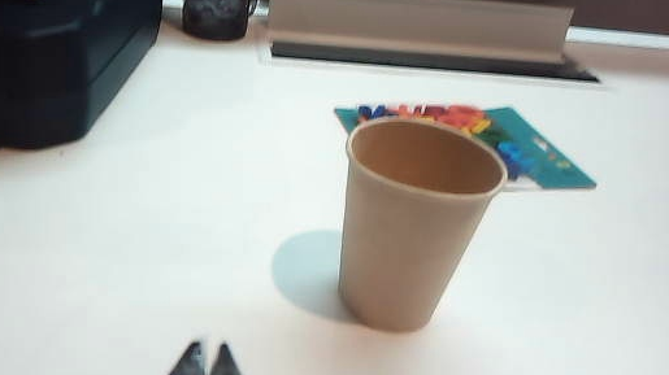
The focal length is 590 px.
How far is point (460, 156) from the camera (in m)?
0.310
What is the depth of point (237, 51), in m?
0.631
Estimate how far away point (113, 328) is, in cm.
29.2
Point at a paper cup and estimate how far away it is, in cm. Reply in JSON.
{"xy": [407, 201], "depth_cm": 26.1}
